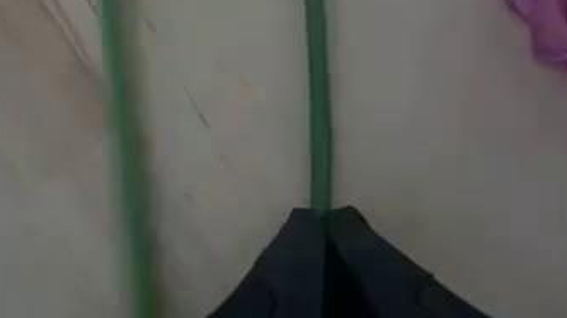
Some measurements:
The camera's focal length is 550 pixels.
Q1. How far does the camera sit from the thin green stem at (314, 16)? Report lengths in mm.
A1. 101 millimetres

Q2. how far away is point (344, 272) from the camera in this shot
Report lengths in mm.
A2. 82 millimetres

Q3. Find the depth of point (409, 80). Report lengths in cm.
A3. 9.7 centimetres

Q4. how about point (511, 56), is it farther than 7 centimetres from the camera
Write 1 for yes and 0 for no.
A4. 1

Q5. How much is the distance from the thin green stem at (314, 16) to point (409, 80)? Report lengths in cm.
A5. 2.1 centimetres

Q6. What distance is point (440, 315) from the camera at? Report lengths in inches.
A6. 2.6 inches

